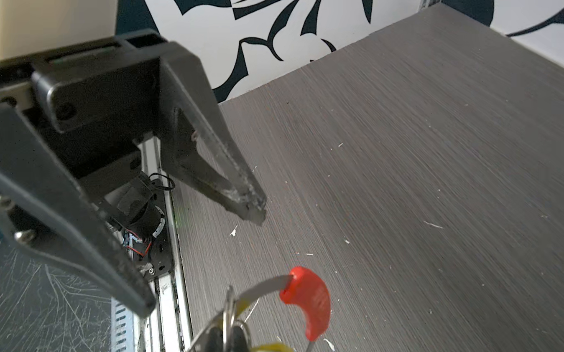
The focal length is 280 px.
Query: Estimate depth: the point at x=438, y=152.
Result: I'd estimate 511mm.
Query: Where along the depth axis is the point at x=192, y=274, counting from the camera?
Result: That's 437mm.
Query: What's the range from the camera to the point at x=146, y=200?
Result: Around 411mm.
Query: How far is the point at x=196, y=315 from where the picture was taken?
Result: The point at x=196, y=315 sits about 401mm away.
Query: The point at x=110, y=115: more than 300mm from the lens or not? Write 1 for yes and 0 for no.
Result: 0
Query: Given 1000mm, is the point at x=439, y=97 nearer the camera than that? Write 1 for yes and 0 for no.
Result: 1
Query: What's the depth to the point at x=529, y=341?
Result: It's 363mm away.
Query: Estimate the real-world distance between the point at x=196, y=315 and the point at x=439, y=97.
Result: About 549mm, straight-line.
